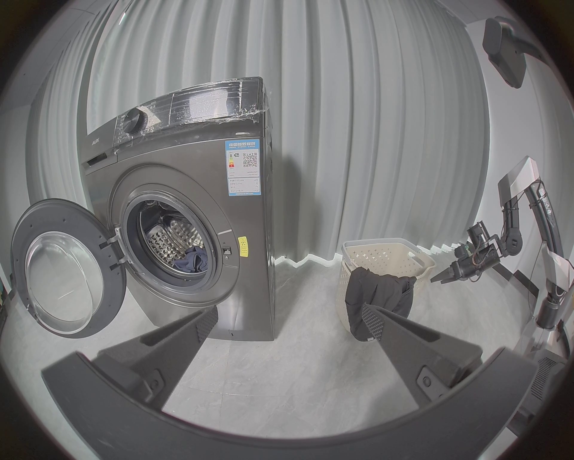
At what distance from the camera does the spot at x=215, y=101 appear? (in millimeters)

223 millimeters

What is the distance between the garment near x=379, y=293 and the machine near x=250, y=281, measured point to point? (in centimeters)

38.8 centimeters

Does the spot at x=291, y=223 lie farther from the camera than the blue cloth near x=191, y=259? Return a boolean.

true

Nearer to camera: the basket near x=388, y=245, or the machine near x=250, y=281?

the machine

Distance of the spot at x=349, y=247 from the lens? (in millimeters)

658 millimeters

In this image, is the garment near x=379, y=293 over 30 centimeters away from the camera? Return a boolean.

true

